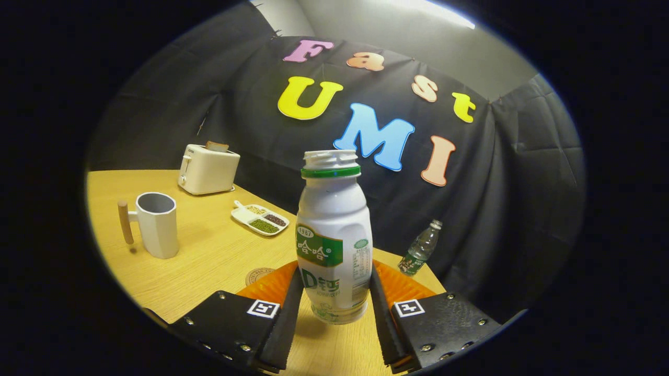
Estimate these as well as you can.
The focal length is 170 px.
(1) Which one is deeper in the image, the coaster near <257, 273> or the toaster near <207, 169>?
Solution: The toaster.
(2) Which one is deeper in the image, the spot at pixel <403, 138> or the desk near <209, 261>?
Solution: The spot at pixel <403, 138>.
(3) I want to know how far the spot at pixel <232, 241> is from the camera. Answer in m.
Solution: 0.378 m.
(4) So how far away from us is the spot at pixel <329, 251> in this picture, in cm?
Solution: 10.1 cm.
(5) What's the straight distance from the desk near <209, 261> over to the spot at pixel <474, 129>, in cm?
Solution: 133.6 cm.
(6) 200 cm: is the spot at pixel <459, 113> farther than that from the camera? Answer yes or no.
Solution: No.
